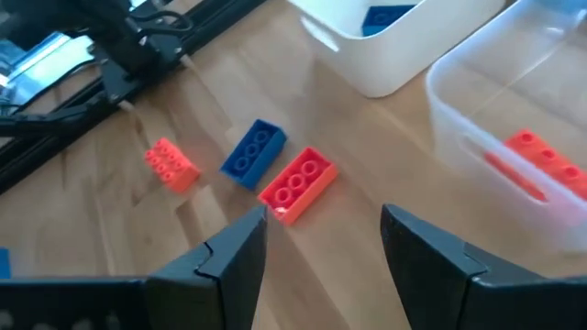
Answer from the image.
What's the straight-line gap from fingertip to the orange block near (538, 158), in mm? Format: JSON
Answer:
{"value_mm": 175}
